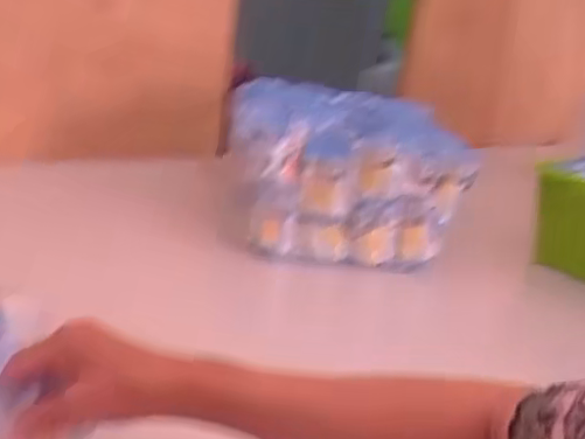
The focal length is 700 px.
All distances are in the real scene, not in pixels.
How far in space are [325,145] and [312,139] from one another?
0.020m

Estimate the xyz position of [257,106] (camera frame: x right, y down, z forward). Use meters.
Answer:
(-0.064, -0.205, 1.264)

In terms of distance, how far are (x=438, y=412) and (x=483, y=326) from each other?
79.3 centimetres

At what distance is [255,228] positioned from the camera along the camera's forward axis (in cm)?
100.2

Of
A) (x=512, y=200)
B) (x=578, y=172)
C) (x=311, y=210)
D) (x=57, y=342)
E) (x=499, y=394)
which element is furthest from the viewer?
(x=512, y=200)

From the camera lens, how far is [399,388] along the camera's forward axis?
0.448 m

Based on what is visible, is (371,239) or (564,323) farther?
(564,323)

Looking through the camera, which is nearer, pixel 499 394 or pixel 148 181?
pixel 499 394

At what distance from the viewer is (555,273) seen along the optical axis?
1.143m

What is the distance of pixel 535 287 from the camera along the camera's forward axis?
3.787 ft

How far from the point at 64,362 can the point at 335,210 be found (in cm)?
57.9

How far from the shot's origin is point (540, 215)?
1.058 metres

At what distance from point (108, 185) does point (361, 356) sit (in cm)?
51.9

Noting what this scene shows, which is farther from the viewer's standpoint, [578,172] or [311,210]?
[578,172]

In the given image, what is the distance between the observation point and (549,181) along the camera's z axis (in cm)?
106.0

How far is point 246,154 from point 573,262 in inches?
20.40

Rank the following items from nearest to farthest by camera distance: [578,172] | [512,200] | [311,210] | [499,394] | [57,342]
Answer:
1. [499,394]
2. [57,342]
3. [311,210]
4. [578,172]
5. [512,200]

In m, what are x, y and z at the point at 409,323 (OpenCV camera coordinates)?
(0.190, 0.170, 1.163)

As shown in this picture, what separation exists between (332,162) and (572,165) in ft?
1.332

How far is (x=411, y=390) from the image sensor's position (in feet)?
1.464

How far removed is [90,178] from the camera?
1.178m

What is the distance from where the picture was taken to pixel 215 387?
46.5 cm

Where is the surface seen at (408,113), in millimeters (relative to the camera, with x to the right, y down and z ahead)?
(210, -193, 1289)
